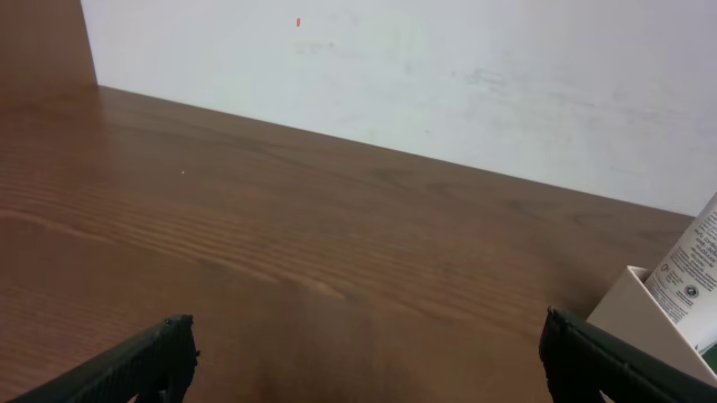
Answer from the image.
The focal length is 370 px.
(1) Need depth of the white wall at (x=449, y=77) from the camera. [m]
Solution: Maybe 0.546 m.
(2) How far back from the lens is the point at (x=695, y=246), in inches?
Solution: The point at (x=695, y=246) sits about 9.3 in away.
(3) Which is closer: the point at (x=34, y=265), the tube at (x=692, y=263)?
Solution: Going with the tube at (x=692, y=263).
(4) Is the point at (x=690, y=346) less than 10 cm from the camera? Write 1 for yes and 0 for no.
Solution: 0
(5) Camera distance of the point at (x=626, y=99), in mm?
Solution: The point at (x=626, y=99) sits about 525 mm away.
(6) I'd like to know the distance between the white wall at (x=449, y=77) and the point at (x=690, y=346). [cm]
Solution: It's about 43.4 cm.
